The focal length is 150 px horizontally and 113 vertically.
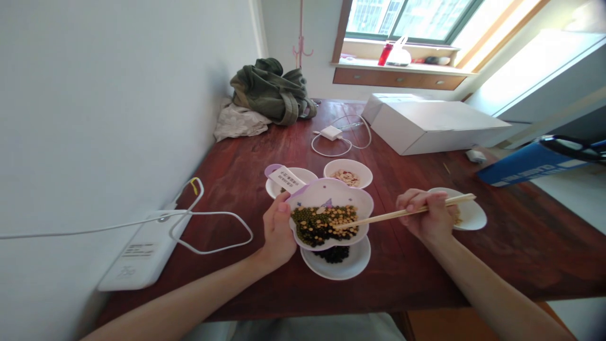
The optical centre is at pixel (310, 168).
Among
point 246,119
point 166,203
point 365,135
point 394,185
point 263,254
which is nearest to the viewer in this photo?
point 263,254

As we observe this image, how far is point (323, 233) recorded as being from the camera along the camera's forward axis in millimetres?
251

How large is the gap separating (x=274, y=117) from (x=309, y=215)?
50.0 cm

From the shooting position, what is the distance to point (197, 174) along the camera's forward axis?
401 mm

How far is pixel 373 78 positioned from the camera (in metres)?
1.589

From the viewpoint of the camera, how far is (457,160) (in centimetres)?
52.6

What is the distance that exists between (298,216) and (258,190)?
0.169 m

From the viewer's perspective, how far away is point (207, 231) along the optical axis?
0.303m

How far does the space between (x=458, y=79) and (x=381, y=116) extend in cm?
202.1

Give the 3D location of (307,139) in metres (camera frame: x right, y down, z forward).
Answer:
(-0.010, -0.138, 0.543)

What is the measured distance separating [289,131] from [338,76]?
4.825 feet

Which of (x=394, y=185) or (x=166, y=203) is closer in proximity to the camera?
(x=166, y=203)

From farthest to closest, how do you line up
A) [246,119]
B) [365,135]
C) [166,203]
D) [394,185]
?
[365,135], [246,119], [394,185], [166,203]

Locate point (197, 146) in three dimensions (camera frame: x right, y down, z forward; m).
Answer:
(-0.319, -0.081, 0.424)

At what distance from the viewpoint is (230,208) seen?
1.094 feet

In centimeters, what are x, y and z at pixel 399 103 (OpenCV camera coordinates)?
(31.6, -30.6, 53.6)

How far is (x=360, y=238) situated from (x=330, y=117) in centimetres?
61.9

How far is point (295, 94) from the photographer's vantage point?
0.607 m

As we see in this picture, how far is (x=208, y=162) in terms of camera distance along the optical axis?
1.425 ft

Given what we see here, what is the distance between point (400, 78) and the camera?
1.598 m

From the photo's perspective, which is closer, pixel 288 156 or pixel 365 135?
pixel 288 156

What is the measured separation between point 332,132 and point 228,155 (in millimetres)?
353

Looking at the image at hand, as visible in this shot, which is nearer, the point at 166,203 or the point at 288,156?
the point at 166,203
